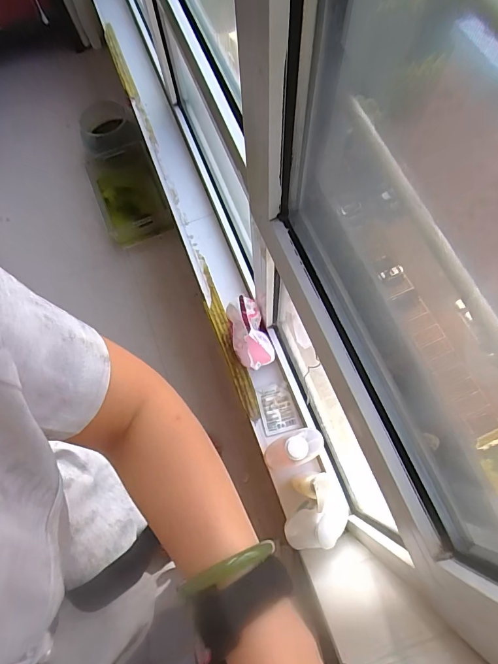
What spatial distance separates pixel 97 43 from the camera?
1952mm

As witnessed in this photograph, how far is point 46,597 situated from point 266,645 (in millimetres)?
133

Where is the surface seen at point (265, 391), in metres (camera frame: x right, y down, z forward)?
(0.042, 0.151, 0.966)

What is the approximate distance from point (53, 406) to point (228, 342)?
2.613ft

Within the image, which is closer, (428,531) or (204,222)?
(428,531)

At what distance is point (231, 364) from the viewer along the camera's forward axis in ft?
3.247

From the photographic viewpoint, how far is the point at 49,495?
9.54 inches

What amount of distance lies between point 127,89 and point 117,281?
750mm

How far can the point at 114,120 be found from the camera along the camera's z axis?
5.552 feet

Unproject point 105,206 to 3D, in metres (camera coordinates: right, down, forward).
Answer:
(-0.598, -0.524, 1.593)

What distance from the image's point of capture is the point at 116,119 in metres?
1.726

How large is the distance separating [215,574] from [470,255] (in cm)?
81.6

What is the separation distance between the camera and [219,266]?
3.716 feet

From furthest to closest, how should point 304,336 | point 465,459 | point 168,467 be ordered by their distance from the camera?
1. point 304,336
2. point 465,459
3. point 168,467

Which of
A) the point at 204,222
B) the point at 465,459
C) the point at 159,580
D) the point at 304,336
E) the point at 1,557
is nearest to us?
the point at 1,557

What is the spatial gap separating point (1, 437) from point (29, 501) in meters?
0.054

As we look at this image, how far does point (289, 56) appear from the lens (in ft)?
0.962

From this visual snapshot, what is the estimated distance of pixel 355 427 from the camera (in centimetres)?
44.8

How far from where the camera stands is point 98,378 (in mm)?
243

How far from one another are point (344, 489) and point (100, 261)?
137.2 cm

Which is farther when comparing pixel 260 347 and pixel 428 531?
pixel 260 347

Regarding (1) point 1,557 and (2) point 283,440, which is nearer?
(1) point 1,557

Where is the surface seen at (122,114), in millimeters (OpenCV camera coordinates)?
(-564, -972, 1706)
